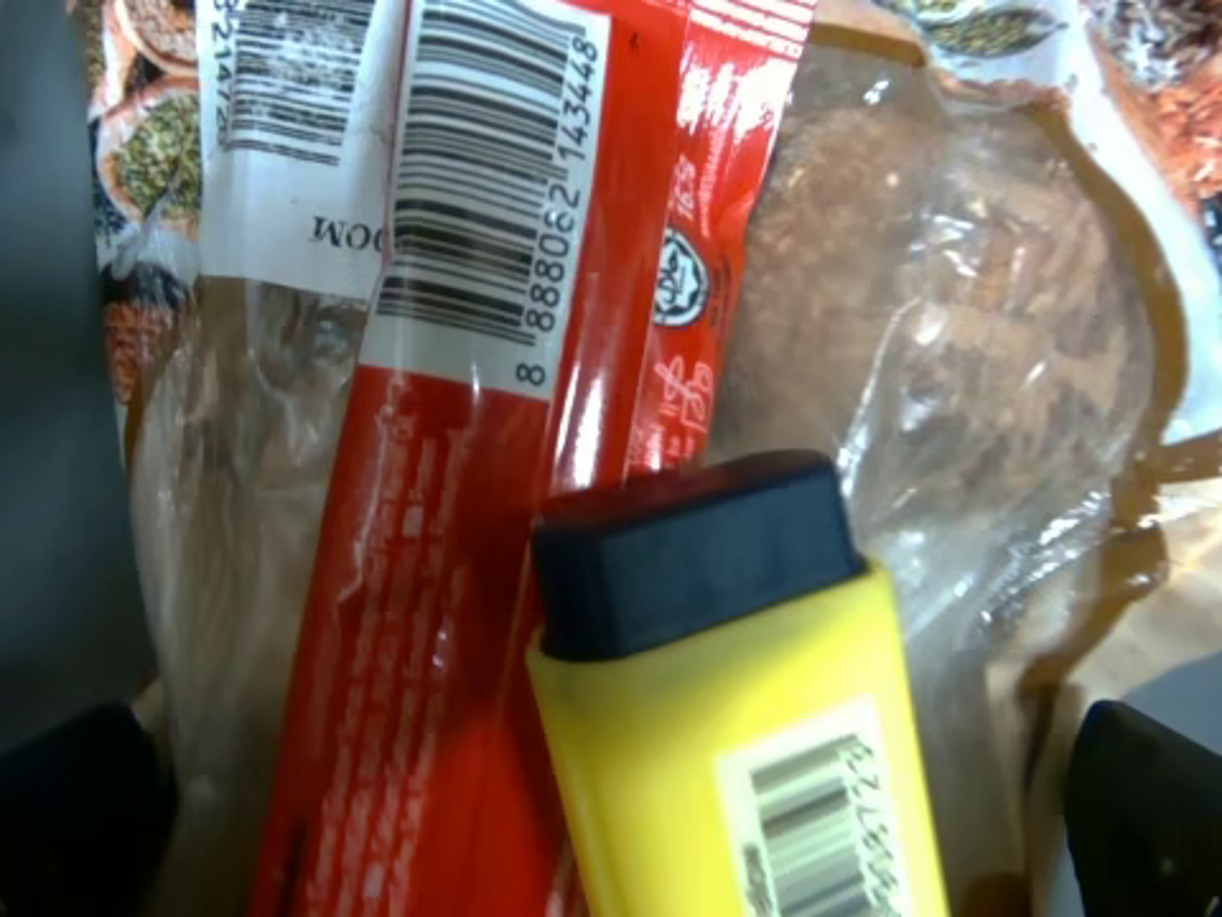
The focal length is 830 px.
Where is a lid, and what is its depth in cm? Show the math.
Position in the image: (678, 551)
Endpoints: (541, 589), (843, 516)
Span in the image = √((843 − 541)² + (589 − 516)²) = 311 px
True span ≈ 1.9 cm
Depth = focal length × true span / span in the image = 830 × 1.9 / 311 = 5.1 cm
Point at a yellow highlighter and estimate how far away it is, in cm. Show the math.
Position in the image: (719, 673)
Endpoints: (548, 736), (904, 675)
Span in the image = √((904 − 548)² + (736 − 675)²) = 361 px
True span ≈ 2.2 cm
Depth = focal length × true span / span in the image = 830 × 2.2 / 361 = 5.1 cm
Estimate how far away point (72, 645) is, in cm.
9.2
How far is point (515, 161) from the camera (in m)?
0.064
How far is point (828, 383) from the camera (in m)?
0.070
